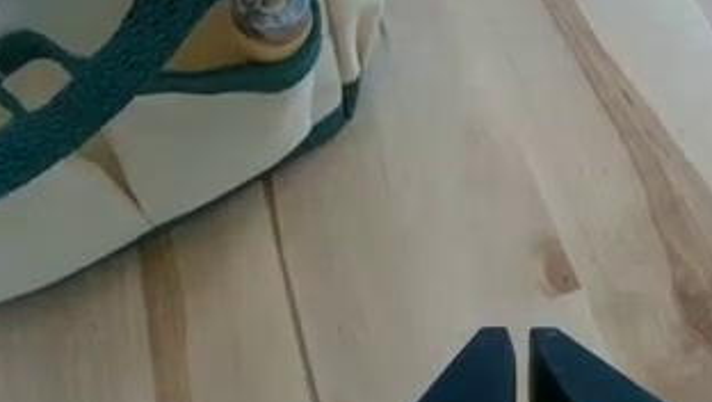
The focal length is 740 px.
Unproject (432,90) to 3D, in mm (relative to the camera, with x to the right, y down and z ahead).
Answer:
(29, -40, 272)

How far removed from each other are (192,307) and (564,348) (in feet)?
0.538

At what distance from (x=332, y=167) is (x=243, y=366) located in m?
0.074

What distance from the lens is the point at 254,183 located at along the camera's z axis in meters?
0.260

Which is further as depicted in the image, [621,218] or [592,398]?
[621,218]

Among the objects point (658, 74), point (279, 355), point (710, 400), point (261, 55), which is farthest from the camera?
point (658, 74)

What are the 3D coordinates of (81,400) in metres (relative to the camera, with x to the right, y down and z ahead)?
(-0.079, 0.059, 0.228)

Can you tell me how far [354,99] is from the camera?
26.5cm

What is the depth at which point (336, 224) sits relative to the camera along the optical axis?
247mm

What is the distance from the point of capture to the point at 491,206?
242mm

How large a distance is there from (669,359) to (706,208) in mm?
55

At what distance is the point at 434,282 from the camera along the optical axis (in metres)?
0.231

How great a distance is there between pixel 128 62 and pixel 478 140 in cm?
14.5

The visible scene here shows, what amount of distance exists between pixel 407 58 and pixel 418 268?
0.088m

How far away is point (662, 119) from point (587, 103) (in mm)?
27

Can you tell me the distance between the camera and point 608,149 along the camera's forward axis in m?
0.248

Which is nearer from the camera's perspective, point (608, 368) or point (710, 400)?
point (608, 368)

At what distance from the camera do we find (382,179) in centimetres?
25.4

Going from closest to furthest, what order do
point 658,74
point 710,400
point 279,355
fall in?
point 710,400, point 279,355, point 658,74

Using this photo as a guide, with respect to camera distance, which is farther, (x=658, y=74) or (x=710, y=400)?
(x=658, y=74)

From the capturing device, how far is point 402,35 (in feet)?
0.945

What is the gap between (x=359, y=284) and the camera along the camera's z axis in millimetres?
234

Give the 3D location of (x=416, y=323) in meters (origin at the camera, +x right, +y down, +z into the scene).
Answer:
(0.019, 0.037, 0.225)
